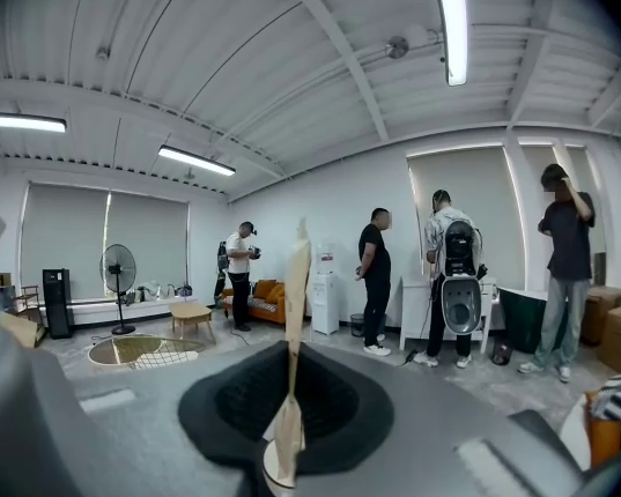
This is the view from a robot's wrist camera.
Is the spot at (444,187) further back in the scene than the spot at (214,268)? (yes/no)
no
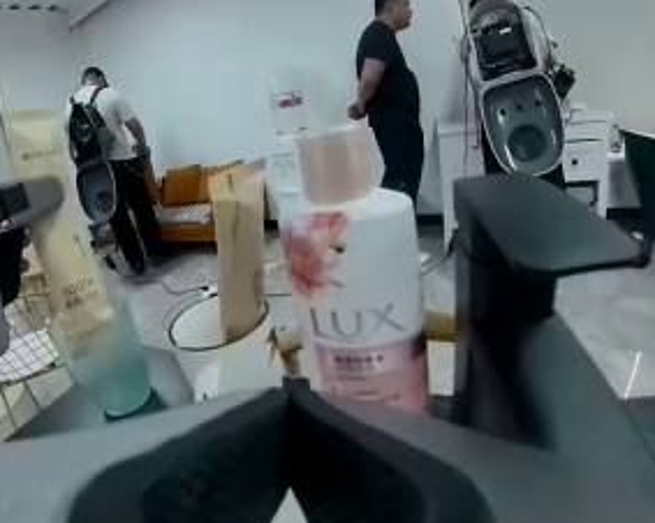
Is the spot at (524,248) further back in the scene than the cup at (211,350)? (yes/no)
no
